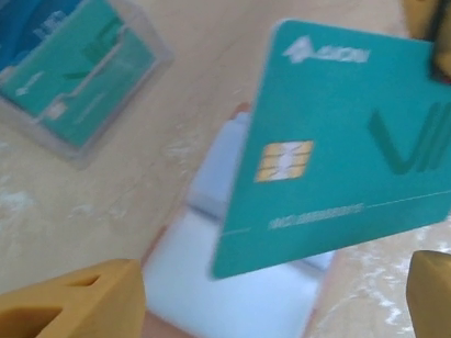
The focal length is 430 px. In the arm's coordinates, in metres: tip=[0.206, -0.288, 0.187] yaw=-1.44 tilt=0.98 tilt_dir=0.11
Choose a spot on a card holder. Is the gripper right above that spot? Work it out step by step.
Card holder: pixel (239, 305)
Where the gripper would land: (271, 271)
Error right in the picture: about -0.012 m
Error up in the picture: about 0.012 m (measured in the arm's xy plane; from this camera angle, the point appears below the landing spot)
Picture right, in the arm's axes = (cos(yaw), sin(yaw)) = (cos(-1.44), sin(-1.44)) = (0.130, -0.991)
Picture up, in the arm's axes = (-sin(yaw), cos(yaw)) = (0.991, 0.130)
Move = error right * picture right + error up * picture up = -0.012 * (0.130, -0.991) + 0.012 * (0.991, 0.130) = (0.010, 0.013) m
Goal = tip + move = (0.206, -0.288) + (0.010, 0.013) = (0.216, -0.275) m
Length of the move = sqrt(0.010^2 + 0.013^2) = 0.016 m
Lined up (within 0.02 m)? 0.016 < 0.02, so yes
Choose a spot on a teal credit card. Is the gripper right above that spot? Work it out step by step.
Teal credit card: pixel (360, 156)
Where the gripper would land: (271, 271)
Error right in the picture: about 0.018 m
Error up in the picture: about 0.022 m
Picture right, in the arm's axes = (cos(yaw), sin(yaw)) = (cos(-1.44), sin(-1.44)) = (0.130, -0.991)
Picture up, in the arm's axes = (-sin(yaw), cos(yaw)) = (0.991, 0.130)
Move = error right * picture right + error up * picture up = 0.018 * (0.130, -0.991) + 0.022 * (0.991, 0.130) = (0.024, -0.015) m
Goal = tip + move = (0.206, -0.288) + (0.024, -0.015) = (0.230, -0.303) m
Length of the move = sqrt(0.024^2 + (-0.015)^2) = 0.028 m
Lined up (within 0.02 m)? 0.028 >= 0.02, so no
